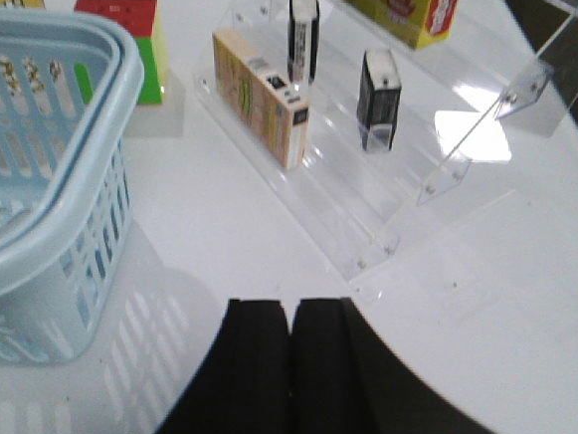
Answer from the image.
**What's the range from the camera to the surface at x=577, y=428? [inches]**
14.7

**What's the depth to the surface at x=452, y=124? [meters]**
0.579

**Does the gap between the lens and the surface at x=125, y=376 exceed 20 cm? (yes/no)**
yes

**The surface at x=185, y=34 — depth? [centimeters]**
65.9

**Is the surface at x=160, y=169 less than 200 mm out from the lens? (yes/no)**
no

